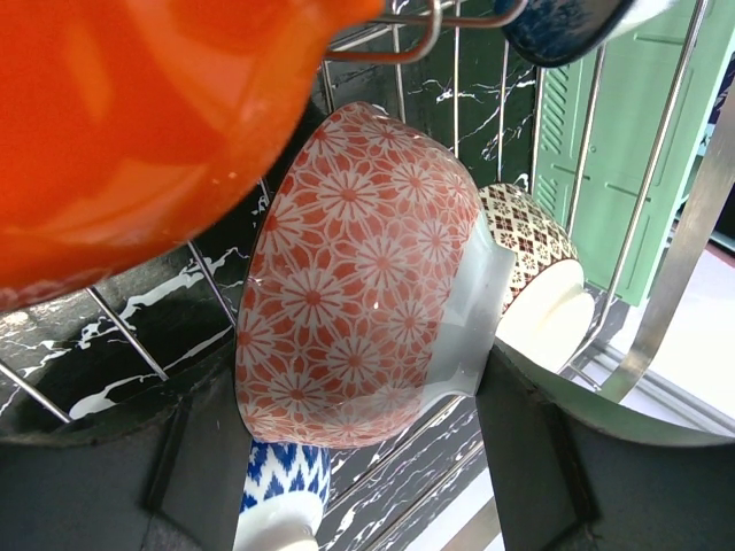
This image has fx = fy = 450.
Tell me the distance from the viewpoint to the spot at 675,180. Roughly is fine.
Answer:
22 centimetres
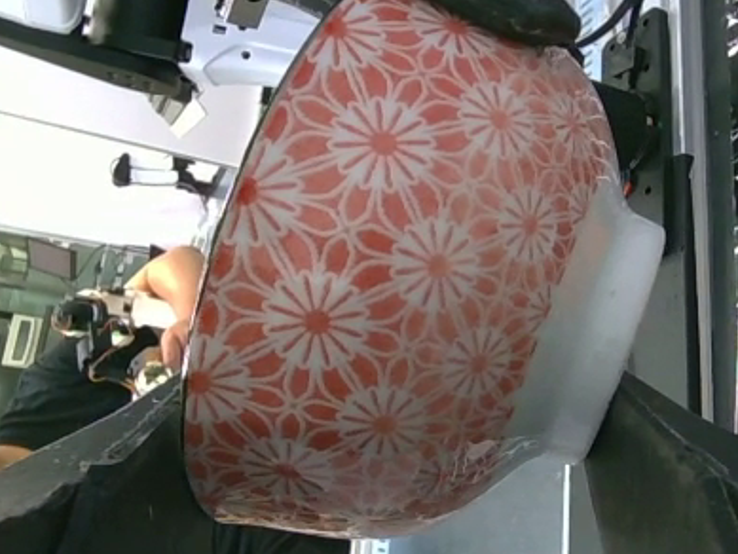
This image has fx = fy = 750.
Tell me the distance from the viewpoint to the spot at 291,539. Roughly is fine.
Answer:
113 centimetres
